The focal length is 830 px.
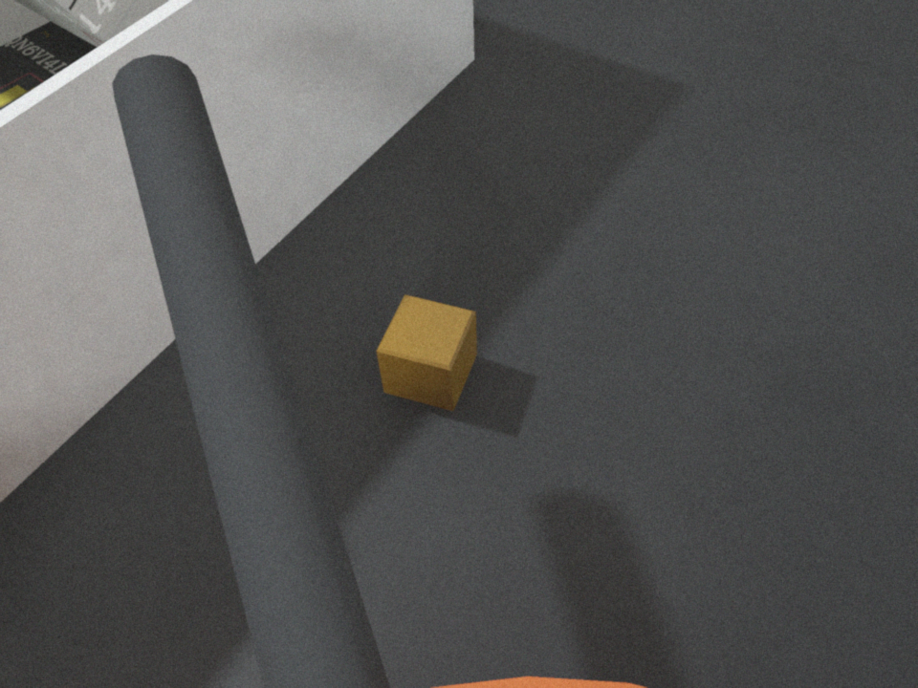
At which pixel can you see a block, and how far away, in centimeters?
(427, 352), 29.9 centimeters

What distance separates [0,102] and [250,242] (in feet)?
0.529

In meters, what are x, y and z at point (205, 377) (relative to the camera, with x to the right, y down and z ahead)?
(-0.053, 0.007, 0.174)

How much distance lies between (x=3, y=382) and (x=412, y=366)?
0.138m

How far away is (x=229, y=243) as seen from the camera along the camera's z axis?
0.626ft

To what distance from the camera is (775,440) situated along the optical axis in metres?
0.305

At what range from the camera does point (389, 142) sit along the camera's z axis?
16.41 inches

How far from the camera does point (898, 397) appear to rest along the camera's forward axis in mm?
315

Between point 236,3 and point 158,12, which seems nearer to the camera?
point 158,12

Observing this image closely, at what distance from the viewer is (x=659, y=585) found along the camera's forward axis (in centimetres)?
27.3

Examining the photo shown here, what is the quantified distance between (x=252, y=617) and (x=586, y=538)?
154 mm

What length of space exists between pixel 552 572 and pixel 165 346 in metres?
0.180

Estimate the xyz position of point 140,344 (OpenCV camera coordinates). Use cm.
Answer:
(-12.5, 0.0, 32.7)

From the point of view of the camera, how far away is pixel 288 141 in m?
0.352

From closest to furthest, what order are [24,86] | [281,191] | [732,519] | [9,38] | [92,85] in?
[92,85] → [732,519] → [281,191] → [24,86] → [9,38]

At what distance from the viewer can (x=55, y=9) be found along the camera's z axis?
1.044 feet

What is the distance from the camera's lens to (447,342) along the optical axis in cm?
30.2
